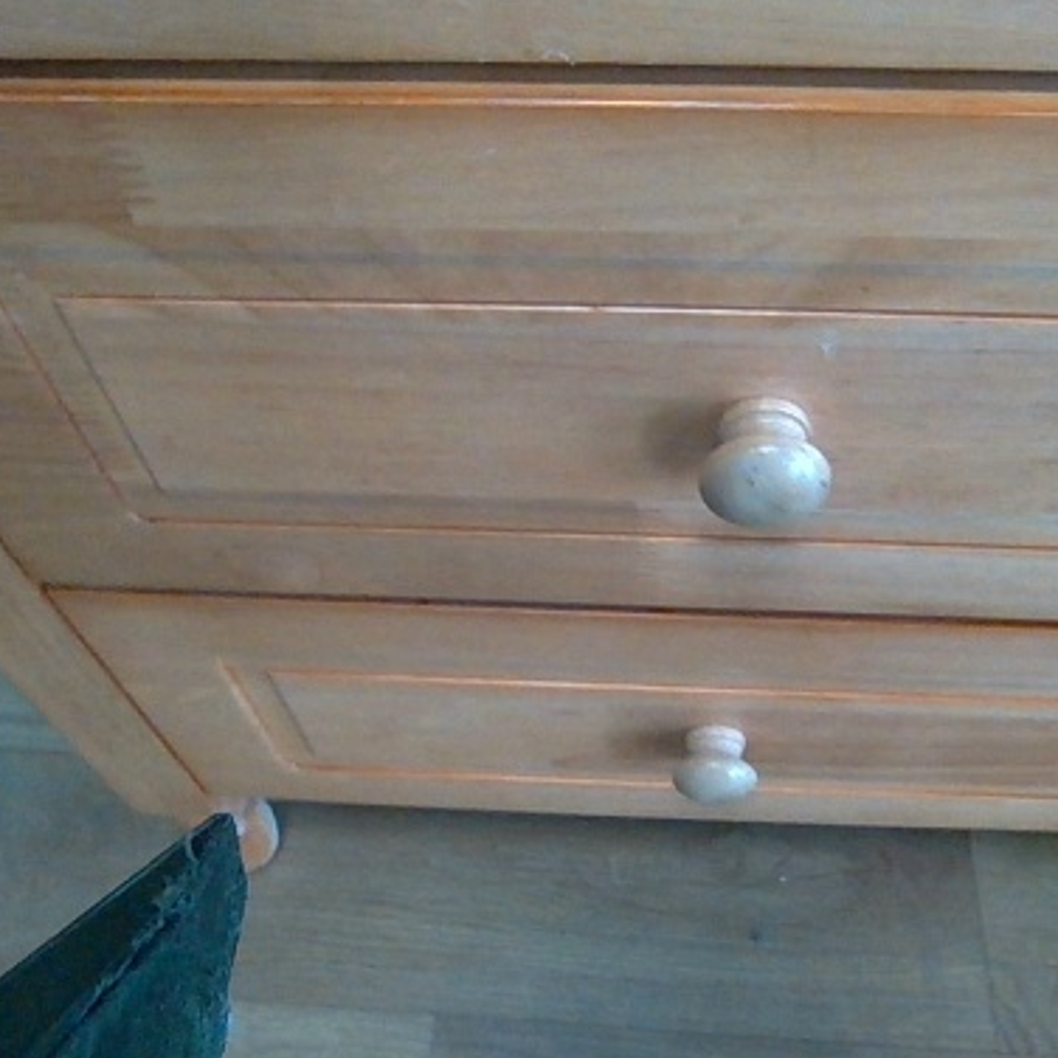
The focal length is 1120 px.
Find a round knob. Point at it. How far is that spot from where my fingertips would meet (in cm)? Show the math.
Where the fingertips would meet: pixel (678, 845), depth: about 10.0 cm
Round knob: pixel (766, 479), depth: about 20.9 cm
Forward = object depth - fingertip depth = 20.9 - 10.0 = 10.9 cm
Right of the fingertips: about 2.5 cm
Down from the fingertips: about -4.4 cm
Distance = sqrt(forward^2 + right^2 + down^2) = sqrt(10.9^2 + 2.5^2 + (-4.4)^2) = 12.0 cm
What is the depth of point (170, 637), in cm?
31.6
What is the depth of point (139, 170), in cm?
18.3
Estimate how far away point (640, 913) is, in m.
0.500
